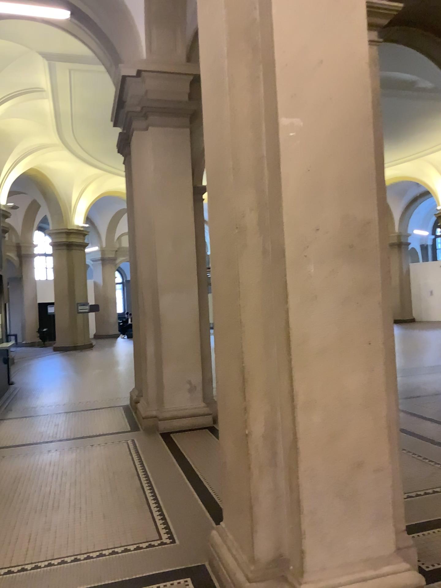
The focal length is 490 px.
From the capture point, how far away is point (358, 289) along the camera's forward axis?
247 centimetres

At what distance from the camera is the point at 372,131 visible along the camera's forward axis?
2592 millimetres

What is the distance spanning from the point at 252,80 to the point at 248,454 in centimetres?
195

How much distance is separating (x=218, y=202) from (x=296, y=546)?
1776 mm

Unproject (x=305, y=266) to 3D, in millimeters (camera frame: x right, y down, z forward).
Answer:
(423, -104, 2396)

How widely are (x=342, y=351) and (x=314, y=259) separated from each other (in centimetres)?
48

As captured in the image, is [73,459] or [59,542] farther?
[73,459]

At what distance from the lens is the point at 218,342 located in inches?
110

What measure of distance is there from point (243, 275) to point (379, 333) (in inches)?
29.8

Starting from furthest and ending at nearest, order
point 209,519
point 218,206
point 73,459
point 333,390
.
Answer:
point 73,459, point 209,519, point 218,206, point 333,390

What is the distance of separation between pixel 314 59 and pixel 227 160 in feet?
2.17

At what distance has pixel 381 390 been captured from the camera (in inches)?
98.3

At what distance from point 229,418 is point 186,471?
219 cm

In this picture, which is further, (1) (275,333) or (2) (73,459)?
(2) (73,459)

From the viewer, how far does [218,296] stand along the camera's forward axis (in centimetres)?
270

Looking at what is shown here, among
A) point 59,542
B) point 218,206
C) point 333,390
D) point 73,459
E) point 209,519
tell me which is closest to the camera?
point 333,390

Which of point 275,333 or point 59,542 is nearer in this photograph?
point 275,333

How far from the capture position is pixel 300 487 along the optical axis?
235 cm

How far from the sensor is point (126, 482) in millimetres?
4375

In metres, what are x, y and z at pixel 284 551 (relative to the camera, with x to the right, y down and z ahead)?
(0.32, 1.29, 2.39)

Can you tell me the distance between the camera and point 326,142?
2453mm

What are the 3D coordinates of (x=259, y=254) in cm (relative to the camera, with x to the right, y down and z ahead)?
(21, -17, 253)

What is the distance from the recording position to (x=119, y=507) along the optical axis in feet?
12.7
